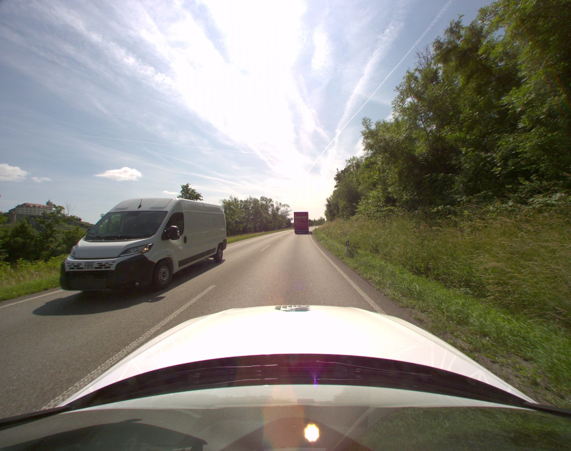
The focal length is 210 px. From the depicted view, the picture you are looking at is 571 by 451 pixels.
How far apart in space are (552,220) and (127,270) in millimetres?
10700

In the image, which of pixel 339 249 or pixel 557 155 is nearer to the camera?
pixel 557 155

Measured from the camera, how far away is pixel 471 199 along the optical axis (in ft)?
25.7

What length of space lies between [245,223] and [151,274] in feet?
245

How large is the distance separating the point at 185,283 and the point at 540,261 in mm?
7391

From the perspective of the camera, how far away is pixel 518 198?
6.63 metres

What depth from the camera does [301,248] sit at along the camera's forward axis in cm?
1455

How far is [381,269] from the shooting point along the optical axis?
6750mm

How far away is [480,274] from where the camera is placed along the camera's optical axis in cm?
470

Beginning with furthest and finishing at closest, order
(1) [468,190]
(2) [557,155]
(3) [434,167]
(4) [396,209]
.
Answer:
(4) [396,209], (3) [434,167], (1) [468,190], (2) [557,155]

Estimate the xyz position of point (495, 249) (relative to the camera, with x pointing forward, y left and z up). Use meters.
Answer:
(5.15, -4.98, -0.59)

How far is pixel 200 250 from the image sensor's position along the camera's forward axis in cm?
739

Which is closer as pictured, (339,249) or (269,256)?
(269,256)

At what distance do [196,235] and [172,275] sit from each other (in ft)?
4.32

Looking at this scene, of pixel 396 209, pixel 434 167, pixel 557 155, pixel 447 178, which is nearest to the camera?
pixel 557 155

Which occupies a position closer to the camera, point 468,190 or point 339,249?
point 468,190

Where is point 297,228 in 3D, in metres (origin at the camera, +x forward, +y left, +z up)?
(37.65, -1.45, -0.78)

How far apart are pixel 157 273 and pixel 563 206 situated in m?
9.76

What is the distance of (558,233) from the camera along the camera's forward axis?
427 centimetres

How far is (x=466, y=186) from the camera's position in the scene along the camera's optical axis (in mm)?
8345

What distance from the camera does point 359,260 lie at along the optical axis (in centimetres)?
856

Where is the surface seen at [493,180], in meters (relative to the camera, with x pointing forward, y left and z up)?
(7.52, -7.17, 1.53)

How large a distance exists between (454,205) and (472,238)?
313 centimetres
